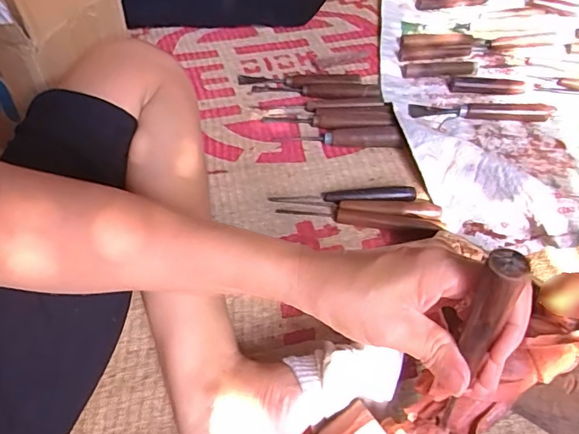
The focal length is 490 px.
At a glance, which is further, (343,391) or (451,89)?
(451,89)

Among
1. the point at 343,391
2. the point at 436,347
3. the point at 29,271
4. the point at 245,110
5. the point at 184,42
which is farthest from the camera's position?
the point at 184,42

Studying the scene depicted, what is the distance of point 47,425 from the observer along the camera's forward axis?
34.3 centimetres

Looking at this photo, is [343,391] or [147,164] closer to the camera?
[343,391]

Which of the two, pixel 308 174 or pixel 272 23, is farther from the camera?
pixel 272 23

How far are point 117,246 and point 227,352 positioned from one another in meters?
0.140

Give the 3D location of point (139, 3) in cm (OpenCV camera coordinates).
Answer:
(-23.5, -33.5, 76.6)

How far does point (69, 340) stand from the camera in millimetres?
367

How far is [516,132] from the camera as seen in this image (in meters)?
0.628

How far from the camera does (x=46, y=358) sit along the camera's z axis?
0.351 m

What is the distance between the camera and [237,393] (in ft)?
1.201

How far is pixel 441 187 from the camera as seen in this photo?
0.565m

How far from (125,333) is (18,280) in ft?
0.547

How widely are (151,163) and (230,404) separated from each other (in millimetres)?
220

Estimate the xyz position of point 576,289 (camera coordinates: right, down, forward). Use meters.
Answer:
(0.211, 0.053, 0.359)

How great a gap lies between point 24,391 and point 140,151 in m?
0.216

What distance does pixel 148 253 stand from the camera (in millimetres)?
297

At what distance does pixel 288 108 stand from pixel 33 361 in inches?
17.50

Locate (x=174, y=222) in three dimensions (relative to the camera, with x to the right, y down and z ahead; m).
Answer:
(-0.071, 0.004, 0.301)

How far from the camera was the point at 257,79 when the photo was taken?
70.4 cm

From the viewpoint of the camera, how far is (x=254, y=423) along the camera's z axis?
1.166 ft

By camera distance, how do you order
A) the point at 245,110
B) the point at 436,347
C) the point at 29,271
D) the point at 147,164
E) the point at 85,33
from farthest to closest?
the point at 245,110, the point at 85,33, the point at 147,164, the point at 29,271, the point at 436,347

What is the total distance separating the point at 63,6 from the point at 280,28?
362 mm
